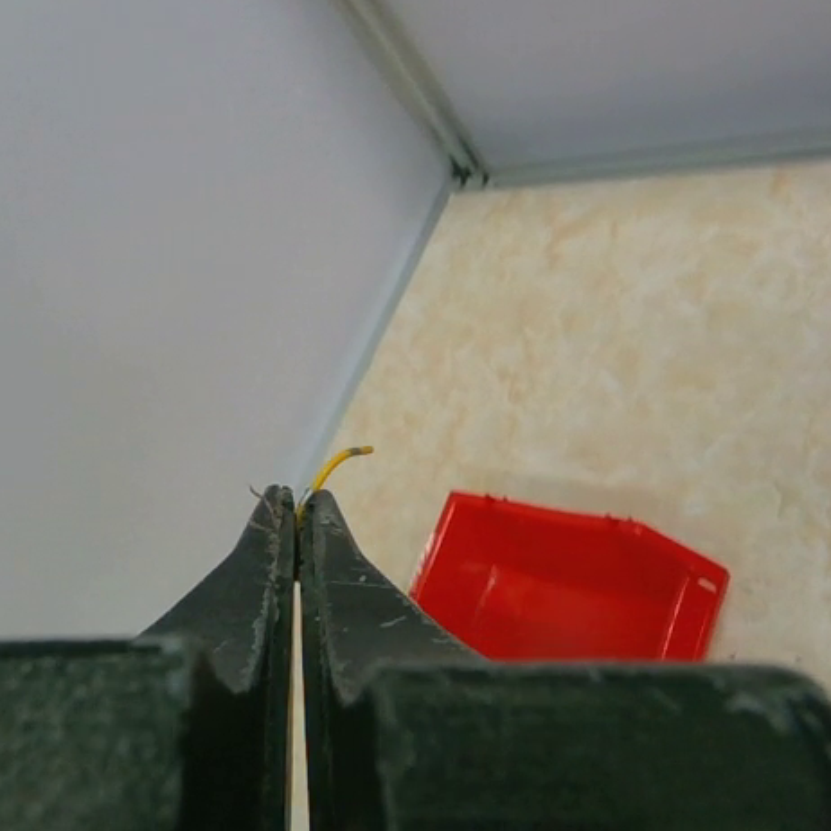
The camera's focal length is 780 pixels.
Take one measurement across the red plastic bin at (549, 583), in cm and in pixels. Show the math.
Actual size ~ 18.6 cm
Opposite edges: (422, 566), (716, 615)
Size in the image = sqrt((716 - 422)**2 + (615 - 566)**2) = 298 px
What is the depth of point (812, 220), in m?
0.596
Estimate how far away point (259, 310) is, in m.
0.748
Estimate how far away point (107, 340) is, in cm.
64.3
